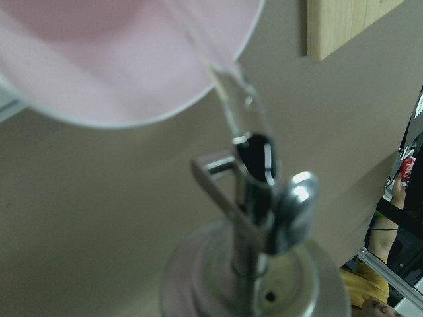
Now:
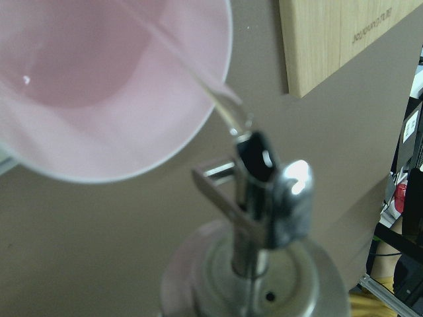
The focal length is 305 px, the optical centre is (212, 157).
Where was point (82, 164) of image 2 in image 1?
[83, 105]
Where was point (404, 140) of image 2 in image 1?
[416, 115]
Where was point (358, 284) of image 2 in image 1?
[355, 256]
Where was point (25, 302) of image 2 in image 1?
[25, 262]
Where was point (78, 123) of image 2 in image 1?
[79, 61]
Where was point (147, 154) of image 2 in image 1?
[161, 100]
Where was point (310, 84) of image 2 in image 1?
[332, 46]
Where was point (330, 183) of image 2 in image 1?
[339, 155]
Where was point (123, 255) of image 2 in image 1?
[126, 220]
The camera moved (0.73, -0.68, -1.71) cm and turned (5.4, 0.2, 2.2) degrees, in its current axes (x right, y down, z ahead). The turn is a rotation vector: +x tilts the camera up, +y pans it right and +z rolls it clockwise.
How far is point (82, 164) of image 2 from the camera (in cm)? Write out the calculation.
Match in image 1: (83, 105)
Lens distortion: small
Without the rotation = (83, 105) rotated by (-5.4, -0.2, -2.2) degrees = (82, 139)
Shift in y = 139 - 164 = -25 px
Pixels from centre = 139 - 157 = -18 px
Depth = (focal length · move down - pixels from centre · move ahead) / shift = (305 · (-0.68) - (-18) · (-1.71)) / (-25) = (-207.4 - 30.78) / (-25) = -238.18 / (-25) = 9.5 cm
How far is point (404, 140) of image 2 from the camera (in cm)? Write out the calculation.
Match in image 1: (416, 115)
Lens distortion: small
Without the rotation = (416, 115) rotated by (-5.4, -0.2, -2.2) degrees = (411, 136)
Shift in x = 411 - 404 = 7 px, too small to triangulate
Depth ≈ 77.3 cm
